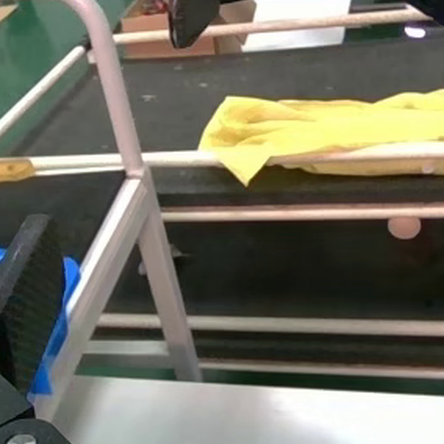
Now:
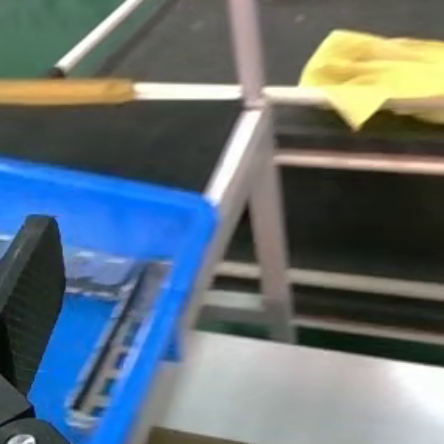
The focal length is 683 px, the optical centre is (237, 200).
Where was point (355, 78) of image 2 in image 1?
[247, 139]
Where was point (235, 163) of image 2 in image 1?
[113, 227]
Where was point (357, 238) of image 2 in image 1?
[268, 282]
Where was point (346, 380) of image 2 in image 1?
[231, 408]
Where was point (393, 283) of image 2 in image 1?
[300, 321]
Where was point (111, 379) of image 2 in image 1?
out of view
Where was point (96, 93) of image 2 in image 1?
out of view
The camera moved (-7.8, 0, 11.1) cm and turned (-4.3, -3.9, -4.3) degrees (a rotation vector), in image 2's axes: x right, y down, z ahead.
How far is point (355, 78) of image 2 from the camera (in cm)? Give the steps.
Match in image 1: (247, 139)
Lens distortion: small
Without the rotation = (247, 139) rotated by (4.3, 3.9, 4.3) degrees = (300, 89)
Disparity in x = 300 − 355 = -55 px
Pixels from centre = 300 − 237 = 63 px
Depth = (focal length × move right − pixels from centre × move ahead) ÷ disparity = (683 × (-7.8) − 63 × 11.1) ÷ (-55) = (-5327.4 − 699.3) ÷ (-55) = -6026.7 ÷ (-55) = 109.6 cm
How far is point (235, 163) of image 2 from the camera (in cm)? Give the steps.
Match in image 1: (113, 227)
Lens distortion: small
Without the rotation = (113, 227) rotated by (4.3, 3.9, 4.3) degrees = (161, 168)
Disparity in x = 161 − 235 = -74 px
Pixels from centre = 161 − 237 = -76 px
Depth = (focal length × move right − pixels from centre × move ahead) ÷ disparity = (683 × (-7.8) − (-76) × 11.1) ÷ (-74) = (-5327.4 − (-843.6)) ÷ (-74) = -4483.8 ÷ (-74) = 60.6 cm
